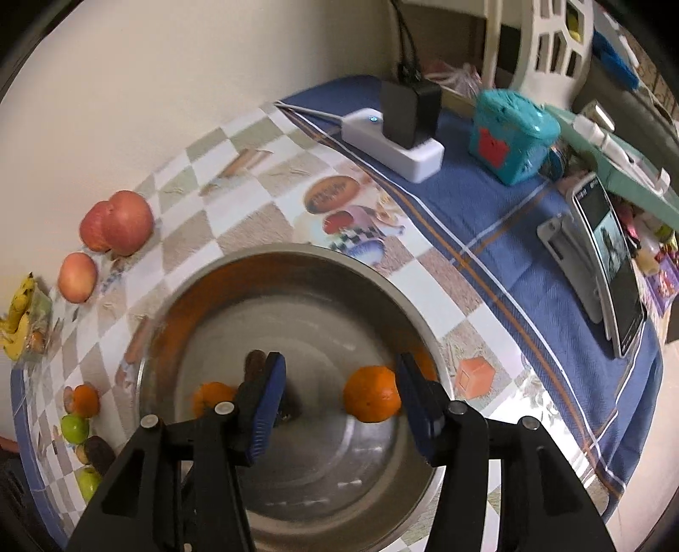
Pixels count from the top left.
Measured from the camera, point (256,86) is 31.2 centimetres away.
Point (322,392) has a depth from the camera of 17.0 centimetres.
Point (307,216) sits 21.8 centimetres from the camera.
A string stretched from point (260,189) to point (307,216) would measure 6.8 centimetres.
